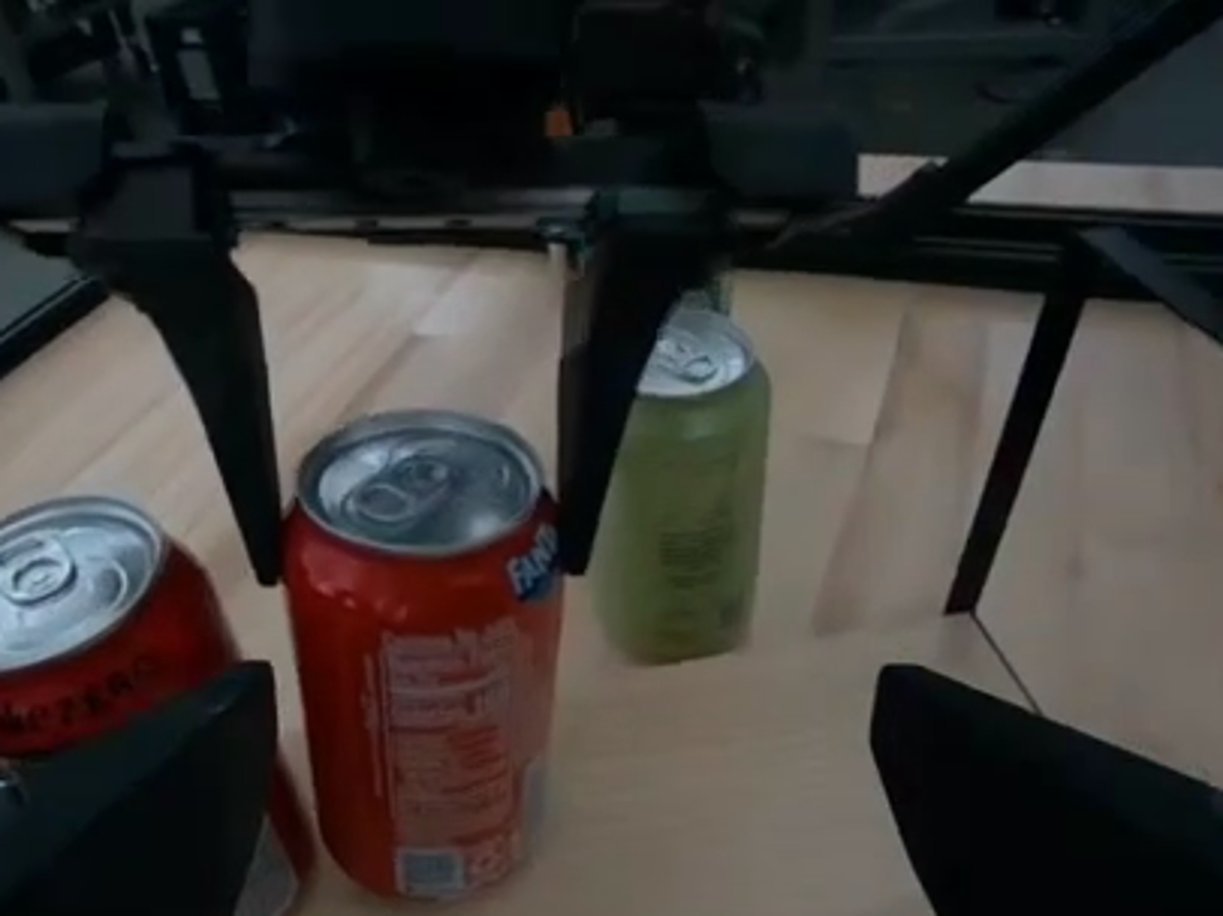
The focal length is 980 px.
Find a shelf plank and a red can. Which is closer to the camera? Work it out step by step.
Shelf plank: at (733, 836), depth ≈ 28.5 cm
Red can: at (423, 670), depth ≈ 20.5 cm
Depths: 20.5 < 28.5
Closer to the camera: red can
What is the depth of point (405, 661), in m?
0.203
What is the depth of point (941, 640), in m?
0.322
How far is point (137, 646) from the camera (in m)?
0.200
